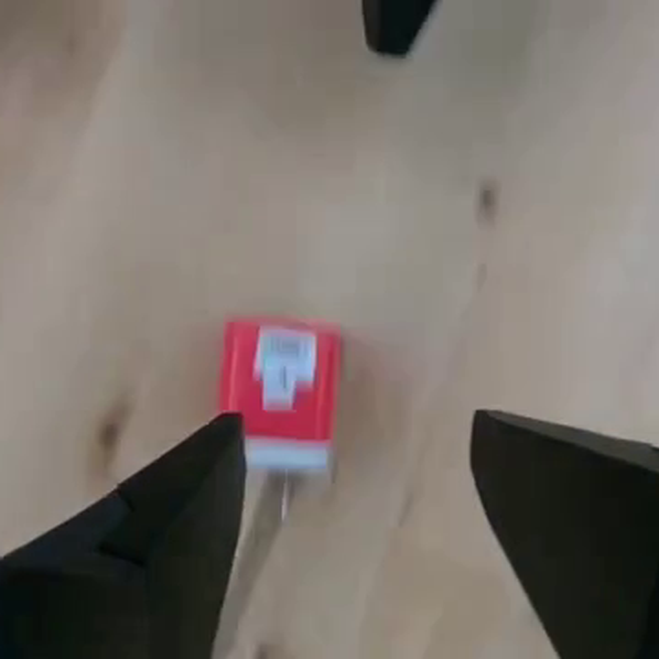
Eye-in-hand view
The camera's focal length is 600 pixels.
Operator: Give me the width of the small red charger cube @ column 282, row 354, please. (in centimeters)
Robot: 2.9 centimeters
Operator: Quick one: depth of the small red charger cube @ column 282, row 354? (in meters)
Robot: 0.154 meters
